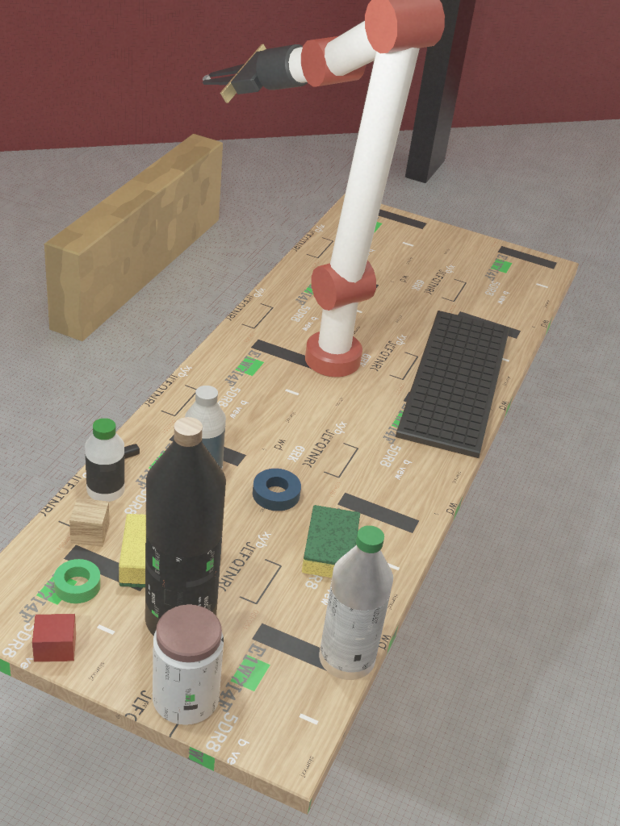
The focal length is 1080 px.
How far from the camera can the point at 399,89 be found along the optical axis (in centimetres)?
143.5

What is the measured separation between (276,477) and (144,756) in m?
0.67

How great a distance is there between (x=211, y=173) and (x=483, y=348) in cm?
159.3

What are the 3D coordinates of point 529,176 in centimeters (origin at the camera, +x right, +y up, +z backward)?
(77.8, 83.8, -382.9)

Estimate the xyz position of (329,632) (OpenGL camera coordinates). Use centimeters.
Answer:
(2.3, -25.6, -126.5)

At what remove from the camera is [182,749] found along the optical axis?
3.996 ft

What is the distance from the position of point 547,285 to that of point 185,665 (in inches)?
46.57

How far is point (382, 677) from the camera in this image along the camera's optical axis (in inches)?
81.90

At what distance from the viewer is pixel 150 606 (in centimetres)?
129.1

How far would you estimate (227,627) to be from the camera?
133.9 cm

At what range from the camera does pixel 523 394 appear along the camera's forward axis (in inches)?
111.39

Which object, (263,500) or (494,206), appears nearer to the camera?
(263,500)

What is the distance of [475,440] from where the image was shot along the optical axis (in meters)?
1.64

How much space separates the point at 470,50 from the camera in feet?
12.78

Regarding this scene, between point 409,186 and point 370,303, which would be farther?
point 409,186

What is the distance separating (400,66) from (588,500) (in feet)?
4.61

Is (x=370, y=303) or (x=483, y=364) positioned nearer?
(x=483, y=364)
